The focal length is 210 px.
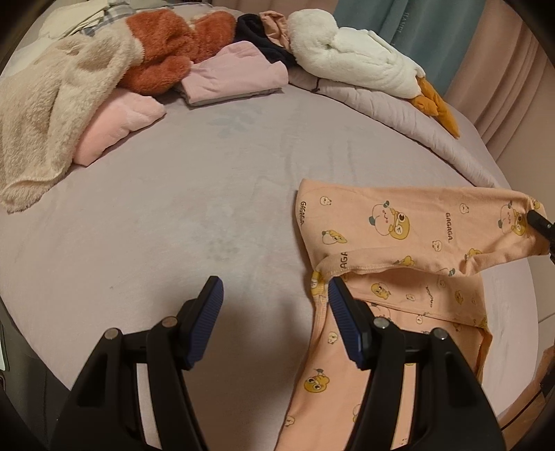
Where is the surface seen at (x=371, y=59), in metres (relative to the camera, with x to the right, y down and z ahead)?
(0.252, -0.454, 0.400)

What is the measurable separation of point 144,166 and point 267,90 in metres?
0.34

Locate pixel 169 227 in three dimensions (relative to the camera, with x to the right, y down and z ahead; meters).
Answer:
(-0.118, 0.000, 0.210)

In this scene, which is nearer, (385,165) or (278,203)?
(278,203)

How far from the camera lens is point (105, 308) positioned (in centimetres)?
14.4

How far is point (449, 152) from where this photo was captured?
0.46m

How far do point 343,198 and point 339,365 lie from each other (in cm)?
17.4

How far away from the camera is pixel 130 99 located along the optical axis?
0.824ft

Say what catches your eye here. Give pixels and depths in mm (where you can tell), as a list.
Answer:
- peach garment [399, 271]
- rolled quilt [409, 115]: 467 mm
- dark garment [264, 38]
- white goose plush [354, 59]: 399 mm
- beige fleece [49, 115]
- mauve bed sheet [194, 215]: 225 mm

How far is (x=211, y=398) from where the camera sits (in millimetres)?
128

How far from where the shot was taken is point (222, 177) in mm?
265

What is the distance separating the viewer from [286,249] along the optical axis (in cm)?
22.6

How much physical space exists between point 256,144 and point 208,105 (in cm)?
16.8

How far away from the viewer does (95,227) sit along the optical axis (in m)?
0.18

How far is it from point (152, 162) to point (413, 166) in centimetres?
51.9

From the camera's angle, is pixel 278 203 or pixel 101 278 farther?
pixel 278 203

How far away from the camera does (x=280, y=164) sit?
0.30m

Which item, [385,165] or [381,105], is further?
[381,105]
